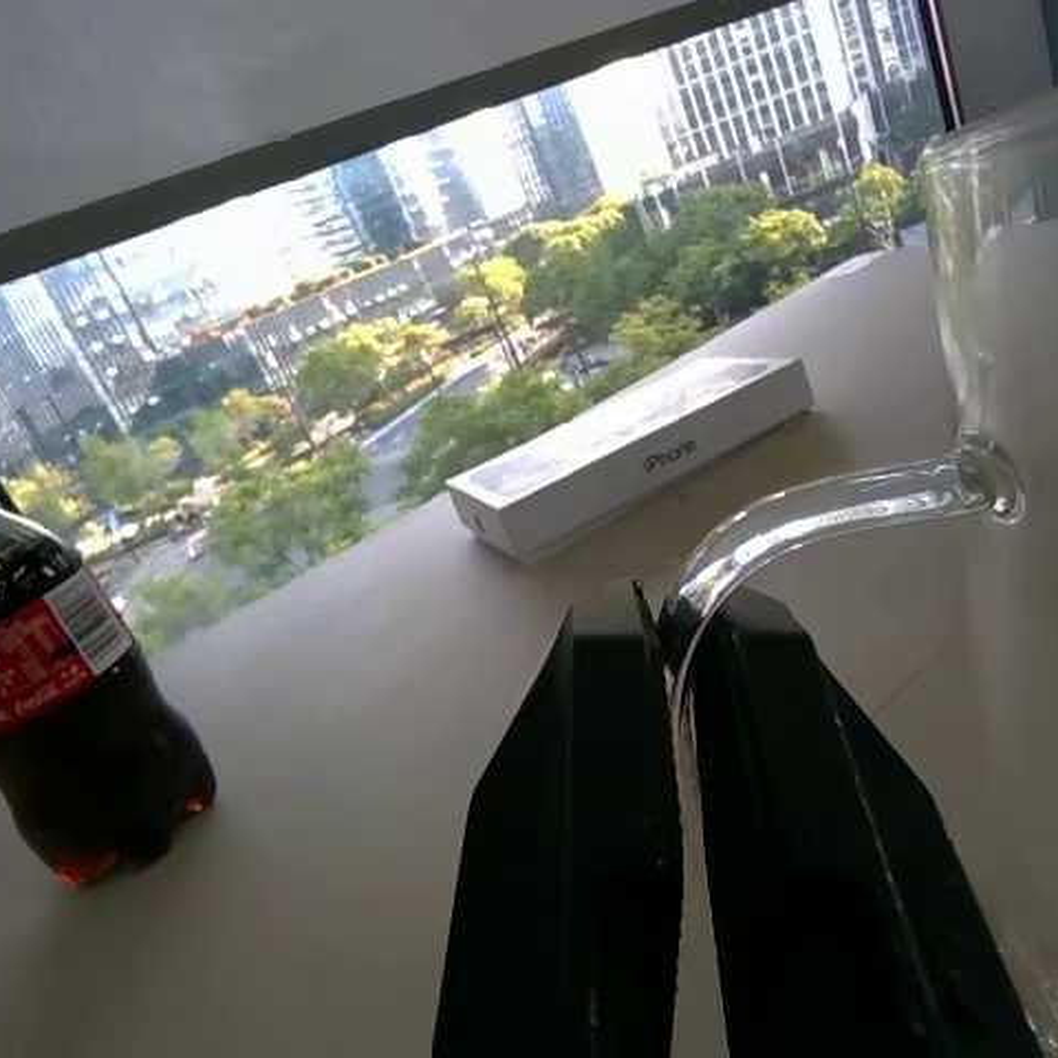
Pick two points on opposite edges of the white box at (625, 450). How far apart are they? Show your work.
Real size: about 19.2 cm
Endpoints: (472, 531), (798, 361)
Apparent size = sqrt((798 - 472)^2 + (531 - 361)^2) = 368 px
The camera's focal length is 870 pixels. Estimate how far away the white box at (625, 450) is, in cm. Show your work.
Depth = focal length * real size / apparent size = 870 * 19.2 / 368 = 45.4 cm
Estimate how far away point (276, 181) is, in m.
0.540
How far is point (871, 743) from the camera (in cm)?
6.8
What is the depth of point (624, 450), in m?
0.424
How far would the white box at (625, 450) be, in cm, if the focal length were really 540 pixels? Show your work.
Depth = focal length * real size / apparent size = 540 * 19.2 / 368 = 28.2 cm
